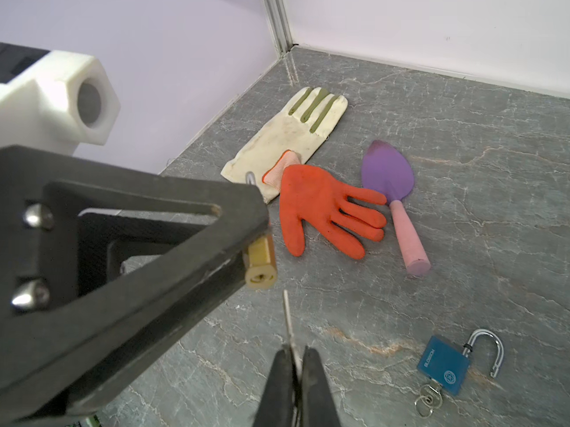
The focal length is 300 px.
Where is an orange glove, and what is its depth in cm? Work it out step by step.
Pixel: (313, 194)
Edge pixels: (279, 209), (383, 214)
Size in pixels = sqrt((383 - 279)**2 + (214 - 209)**2) = 104 px
Real size ~ 14.6 cm
Depth = focal length * real size / size in pixels = 300 * 14.6 / 104 = 42.1 cm
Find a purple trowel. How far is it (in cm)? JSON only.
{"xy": [386, 171], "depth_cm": 43.7}
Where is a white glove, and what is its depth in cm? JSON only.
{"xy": [299, 128], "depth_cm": 54.0}
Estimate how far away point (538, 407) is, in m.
0.262
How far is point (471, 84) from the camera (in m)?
0.508
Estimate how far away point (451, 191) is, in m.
0.403
